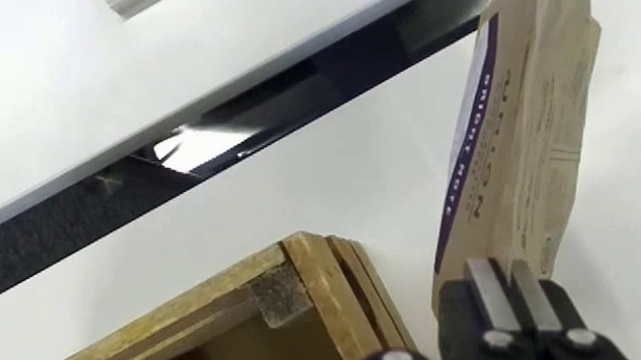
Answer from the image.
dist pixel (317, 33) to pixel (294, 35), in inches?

0.6 inches

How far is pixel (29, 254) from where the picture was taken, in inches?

53.0 inches

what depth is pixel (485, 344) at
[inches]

4.8 inches

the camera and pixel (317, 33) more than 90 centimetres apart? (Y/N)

N

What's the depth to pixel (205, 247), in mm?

460 millimetres

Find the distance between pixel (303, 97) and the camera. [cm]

62.6 centimetres

